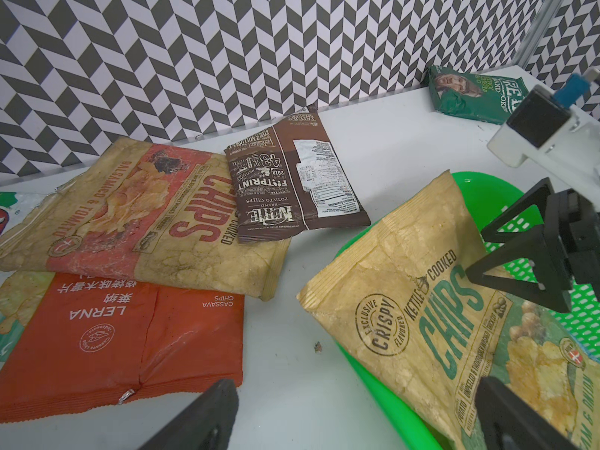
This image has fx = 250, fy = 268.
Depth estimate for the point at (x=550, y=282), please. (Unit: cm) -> 16.5 cm
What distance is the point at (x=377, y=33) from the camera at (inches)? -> 18.0 in
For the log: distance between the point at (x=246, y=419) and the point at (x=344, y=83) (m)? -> 0.520 m
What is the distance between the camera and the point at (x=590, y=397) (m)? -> 0.191 m
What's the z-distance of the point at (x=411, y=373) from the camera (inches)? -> 6.9 in
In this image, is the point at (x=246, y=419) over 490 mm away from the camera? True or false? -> false
